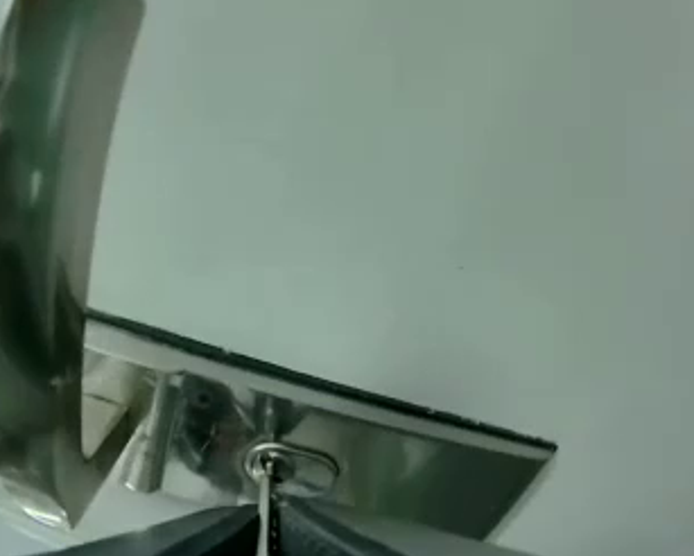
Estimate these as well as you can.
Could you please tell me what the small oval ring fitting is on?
The oval ring fitting is on the shiny metal plate.
What distance is the spot at (362, 154) from the camera at (cm)?
13.7 centimeters
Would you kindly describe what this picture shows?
It shows a close-up of a shiny metal plate with a keyhole-like oval fitting and a thick, curved metal handle beside it, against a plain pale surface, with the dark tips of a gripper at the bottom edge holding a thin metal piece at the fitting.
Let me know the depth of the spot at (353, 200). I need it in cm.
13.9 centimeters
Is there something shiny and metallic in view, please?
Yes, there is.
depth of the white door @ (493, 80)
I need it in cm.
14.0 centimeters
